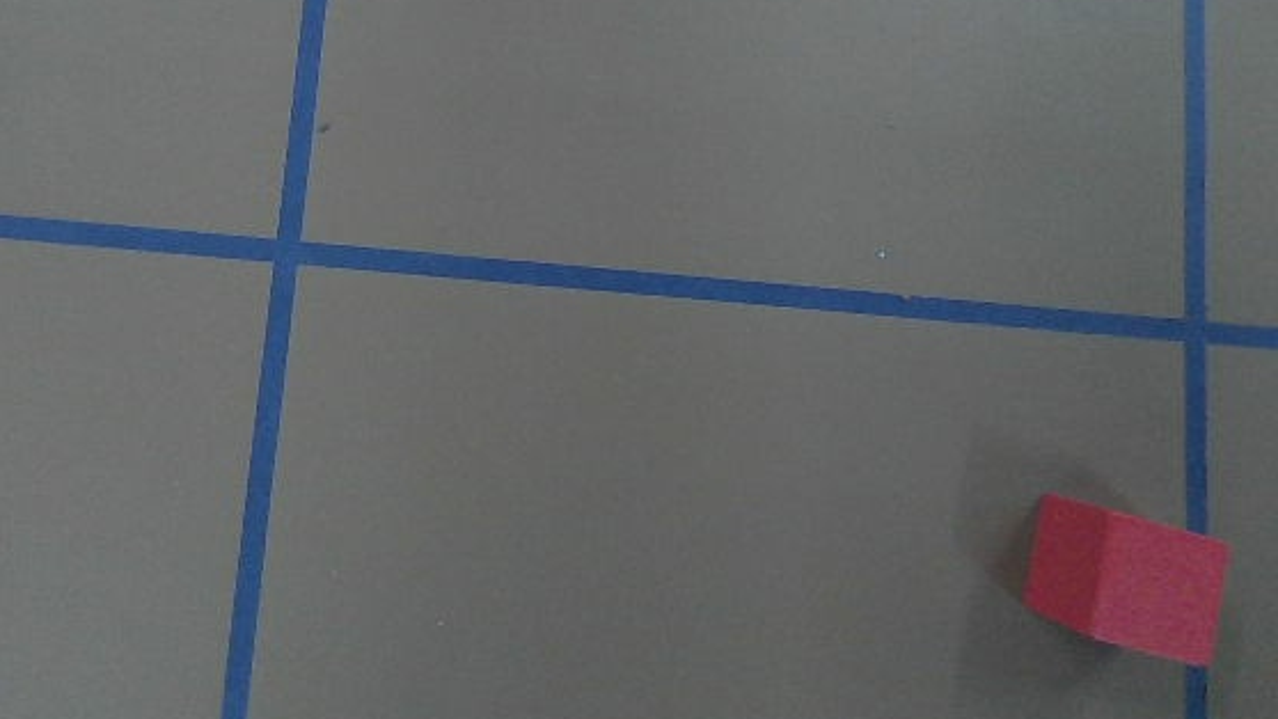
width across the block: 50 mm.
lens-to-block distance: 409 mm.
